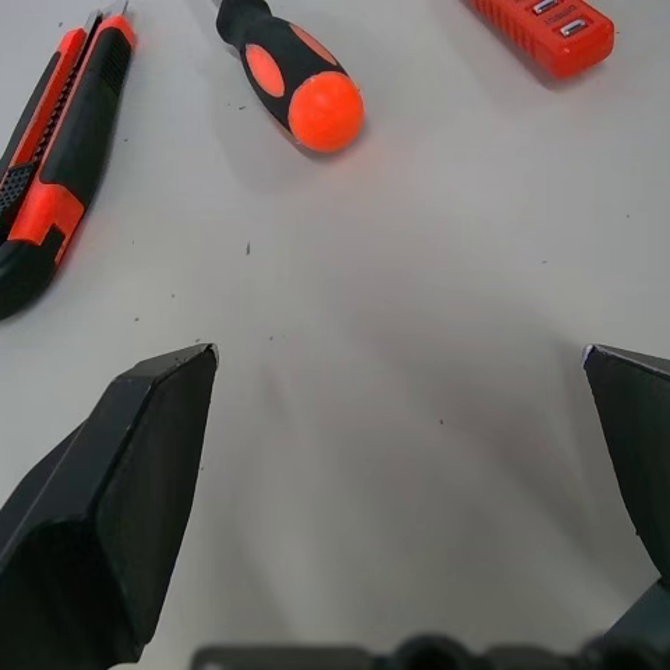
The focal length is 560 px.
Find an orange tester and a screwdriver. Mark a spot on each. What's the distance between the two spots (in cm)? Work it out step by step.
Orange tester: at (567, 35), depth ≈ 13.4 cm
Screwdriver: at (296, 77), depth ≈ 14.2 cm
Gap across the image ≈ 6.7 cm
Depth gap = 14.2 − 13.4 = 0.8 cm
Total distance = √(gap across the image² + depth gap²) = √(6.7² + 0.8²) = 6.7 cm
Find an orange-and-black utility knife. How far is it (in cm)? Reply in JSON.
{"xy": [39, 191], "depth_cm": 15.8}
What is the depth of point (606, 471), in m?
0.098
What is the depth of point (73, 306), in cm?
15.3
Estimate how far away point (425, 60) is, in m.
0.161
